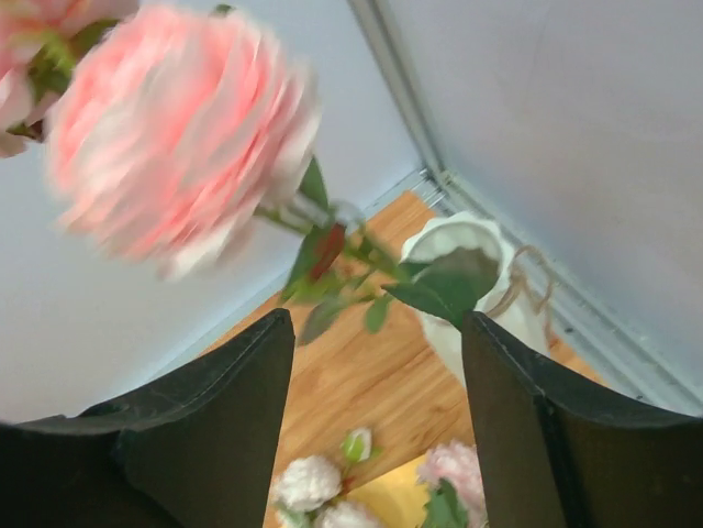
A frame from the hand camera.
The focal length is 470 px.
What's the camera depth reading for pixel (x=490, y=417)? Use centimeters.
Measured from the camera, pixel (x=490, y=417) is 10.7 centimeters away.
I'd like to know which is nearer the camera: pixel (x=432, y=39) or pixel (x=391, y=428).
Of the two, pixel (x=432, y=39) and pixel (x=391, y=428), the one nearest the camera is pixel (x=432, y=39).
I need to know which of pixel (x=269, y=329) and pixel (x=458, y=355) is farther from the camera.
Looking at pixel (x=269, y=329) and pixel (x=458, y=355), the one further back is pixel (x=458, y=355).
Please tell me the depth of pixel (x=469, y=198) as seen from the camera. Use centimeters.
The estimated depth of pixel (x=469, y=198) from the camera is 59.8 centimeters.
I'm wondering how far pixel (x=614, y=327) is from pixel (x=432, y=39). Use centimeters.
Straight-line distance, pixel (x=432, y=39) to pixel (x=614, y=327): 33.0 centimeters.
